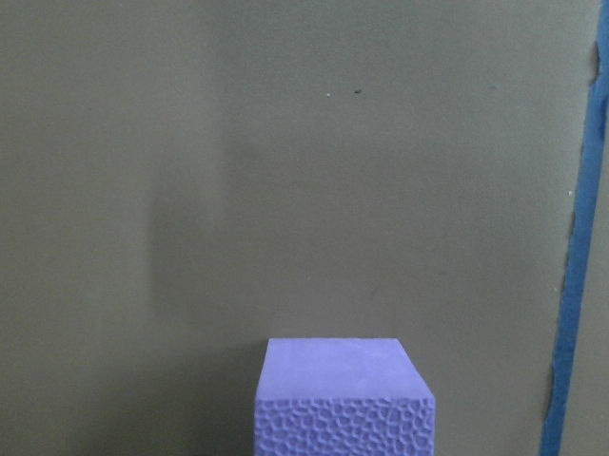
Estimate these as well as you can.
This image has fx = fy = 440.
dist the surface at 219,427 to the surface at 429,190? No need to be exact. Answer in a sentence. Taking depth into account, the surface at 219,427 and the surface at 429,190 are 15 centimeters apart.
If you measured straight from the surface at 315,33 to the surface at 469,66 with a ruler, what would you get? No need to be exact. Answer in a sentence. Between the surface at 315,33 and the surface at 469,66, the distance is 7 centimeters.
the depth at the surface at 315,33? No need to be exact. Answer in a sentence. In this image, the depth of the surface at 315,33 is roughly 20 centimeters.
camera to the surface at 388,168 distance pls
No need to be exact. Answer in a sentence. The z-distance from the camera to the surface at 388,168 is 20 centimeters.
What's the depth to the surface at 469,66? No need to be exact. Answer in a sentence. The surface at 469,66 appears at a camera distance of 20 centimeters.
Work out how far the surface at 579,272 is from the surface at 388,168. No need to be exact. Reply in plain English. Straight-line distance, the surface at 579,272 to the surface at 388,168: 10 centimeters.
